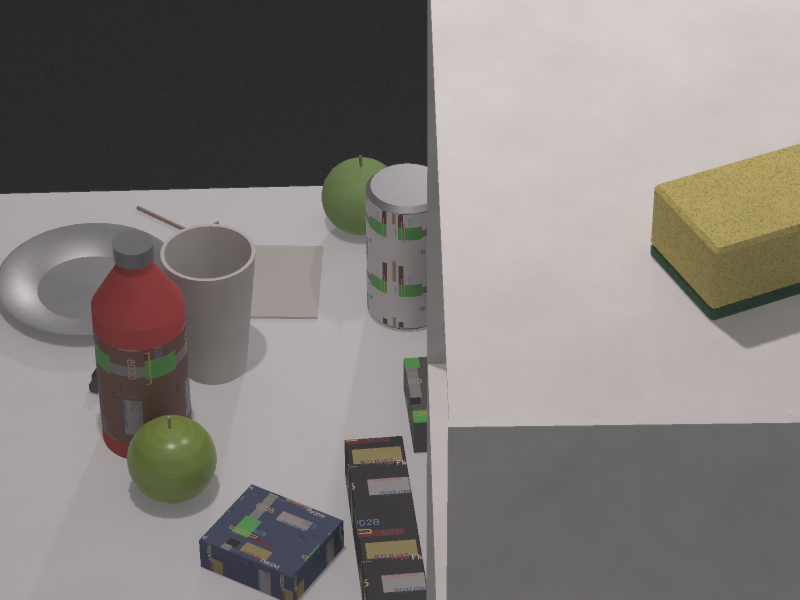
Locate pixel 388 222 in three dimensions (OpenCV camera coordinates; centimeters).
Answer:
(-0.9, -6.0, 215.3)

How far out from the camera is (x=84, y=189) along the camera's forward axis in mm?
3950

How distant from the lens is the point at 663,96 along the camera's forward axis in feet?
4.641

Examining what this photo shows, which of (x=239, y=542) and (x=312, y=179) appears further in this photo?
(x=312, y=179)

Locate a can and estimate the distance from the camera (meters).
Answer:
(397, 246), 2.165 meters

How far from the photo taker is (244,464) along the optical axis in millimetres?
2091

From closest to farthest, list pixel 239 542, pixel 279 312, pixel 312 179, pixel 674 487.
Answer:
1. pixel 674 487
2. pixel 239 542
3. pixel 279 312
4. pixel 312 179

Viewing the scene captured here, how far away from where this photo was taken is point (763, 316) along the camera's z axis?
1.271 metres

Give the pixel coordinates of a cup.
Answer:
(213, 297)

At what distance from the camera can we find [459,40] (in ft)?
4.781

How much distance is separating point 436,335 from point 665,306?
0.432 metres

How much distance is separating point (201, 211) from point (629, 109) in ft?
3.233

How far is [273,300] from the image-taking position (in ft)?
7.372

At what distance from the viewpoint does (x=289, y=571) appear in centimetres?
195.9

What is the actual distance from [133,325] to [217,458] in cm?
14.1

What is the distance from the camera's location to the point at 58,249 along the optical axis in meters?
2.290

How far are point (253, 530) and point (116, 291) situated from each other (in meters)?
0.202

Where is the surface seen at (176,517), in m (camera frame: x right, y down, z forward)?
(-0.165, 0.161, 2.045)

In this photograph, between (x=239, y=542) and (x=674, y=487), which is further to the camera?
(x=239, y=542)
